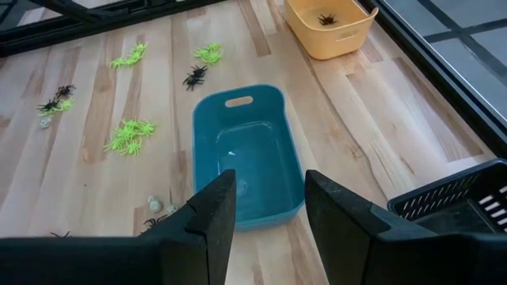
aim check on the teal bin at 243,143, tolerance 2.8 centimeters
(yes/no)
No

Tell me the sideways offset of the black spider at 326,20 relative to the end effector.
Maybe 0.116 meters to the right.

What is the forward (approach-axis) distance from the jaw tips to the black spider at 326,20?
That'd be 0.385 meters.

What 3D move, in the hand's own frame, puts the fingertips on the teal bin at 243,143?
Measured from the fingertips in the tool frame, the teal bin at 243,143 lies 0.021 meters to the left, 0.061 meters down and 0.204 meters forward.

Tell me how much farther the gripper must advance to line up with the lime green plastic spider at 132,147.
I'd say 0.226 meters.

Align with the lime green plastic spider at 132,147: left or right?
I'd say left.

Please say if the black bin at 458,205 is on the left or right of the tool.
It's right for the black bin at 458,205.

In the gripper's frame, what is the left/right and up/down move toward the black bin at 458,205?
To center the black bin at 458,205 on the tool axis, the gripper moves 0.188 meters to the right and 0.089 meters down.

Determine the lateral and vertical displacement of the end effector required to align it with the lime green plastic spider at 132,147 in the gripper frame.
You'd move 0.173 meters to the left and 0.076 meters down.

